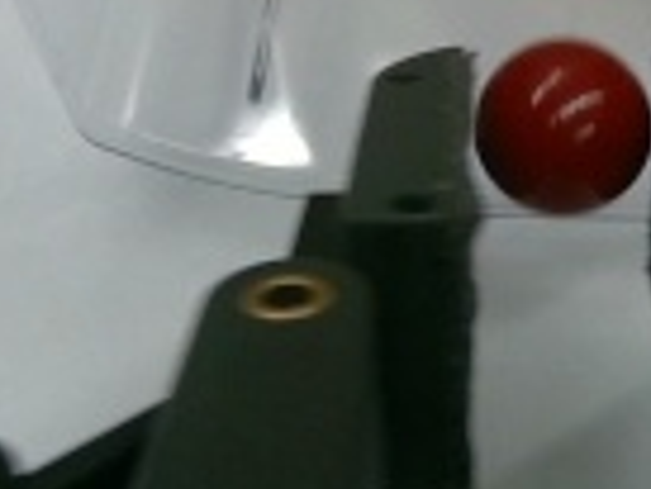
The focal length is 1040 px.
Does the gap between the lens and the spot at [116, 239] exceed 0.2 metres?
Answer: no
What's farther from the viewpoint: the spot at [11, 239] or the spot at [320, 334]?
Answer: the spot at [11, 239]
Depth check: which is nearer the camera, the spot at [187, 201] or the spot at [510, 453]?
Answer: the spot at [510, 453]
